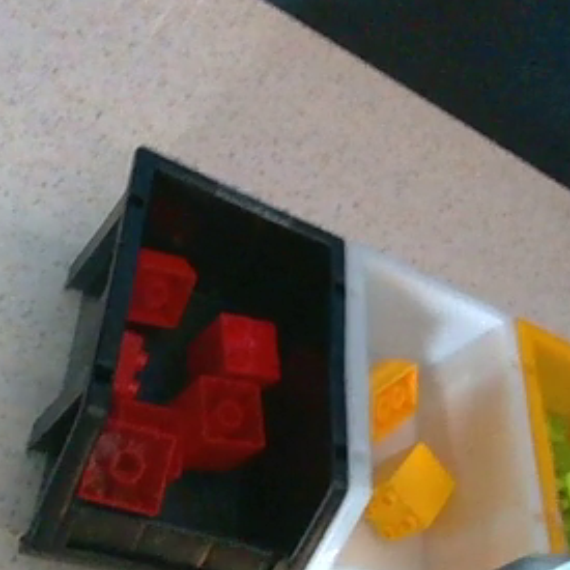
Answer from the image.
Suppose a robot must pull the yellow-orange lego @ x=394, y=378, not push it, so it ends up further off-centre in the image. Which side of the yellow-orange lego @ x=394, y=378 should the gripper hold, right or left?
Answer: right
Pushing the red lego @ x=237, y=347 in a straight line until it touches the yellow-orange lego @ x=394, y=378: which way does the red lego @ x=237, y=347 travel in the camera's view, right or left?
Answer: right
